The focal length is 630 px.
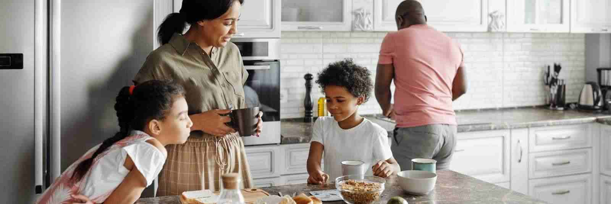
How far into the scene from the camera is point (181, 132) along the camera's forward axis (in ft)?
5.63

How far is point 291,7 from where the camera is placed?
357 centimetres

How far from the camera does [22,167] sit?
2711 millimetres

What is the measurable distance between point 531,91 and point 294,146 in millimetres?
2183

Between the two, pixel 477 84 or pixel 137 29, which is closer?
pixel 137 29

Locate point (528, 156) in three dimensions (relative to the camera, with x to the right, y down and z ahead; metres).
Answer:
(1.39, 0.34, 3.92)

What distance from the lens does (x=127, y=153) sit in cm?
158

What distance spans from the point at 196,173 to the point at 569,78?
3570mm

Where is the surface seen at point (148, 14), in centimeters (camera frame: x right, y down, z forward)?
(-72, -40, 288)

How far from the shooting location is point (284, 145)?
3402mm

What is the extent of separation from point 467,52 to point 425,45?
1.69m

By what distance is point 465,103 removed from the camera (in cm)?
446

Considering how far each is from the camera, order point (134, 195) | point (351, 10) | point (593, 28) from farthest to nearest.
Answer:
point (593, 28) > point (351, 10) > point (134, 195)

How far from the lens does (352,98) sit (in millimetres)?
2406

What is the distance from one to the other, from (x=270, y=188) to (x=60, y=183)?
2.11 ft

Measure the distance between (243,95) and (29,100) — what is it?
98 cm

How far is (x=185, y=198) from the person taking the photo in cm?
178

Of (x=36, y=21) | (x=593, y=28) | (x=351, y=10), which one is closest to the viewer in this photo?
(x=36, y=21)

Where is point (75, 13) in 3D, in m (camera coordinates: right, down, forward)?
(-1.00, -0.39, 2.72)

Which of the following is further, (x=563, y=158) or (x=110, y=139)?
(x=563, y=158)

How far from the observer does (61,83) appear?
8.95ft

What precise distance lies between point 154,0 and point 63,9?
42 cm
